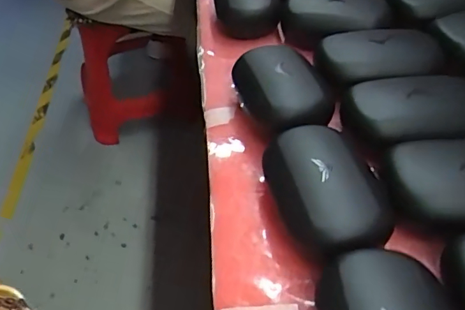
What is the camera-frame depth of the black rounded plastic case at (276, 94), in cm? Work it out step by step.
Edge pixels: (235, 89), (329, 89)
True size parallel to the image plane ≈ 6.7 cm
Size in pixels = 329 − 235 = 94 px
Focal length ≈ 480 px
Depth = focal length × true size / size in pixels = 480 × 6.7 / 94 = 34.2 cm
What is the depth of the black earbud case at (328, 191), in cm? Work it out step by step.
Edge pixels: (300, 126), (353, 249)
True size parallel to the image plane ≈ 7.7 cm
Size in pixels = √((353 − 300)² + (249 − 126)²) = 134 px
Depth = focal length × true size / size in pixels = 480 × 7.7 / 134 = 27.6 cm
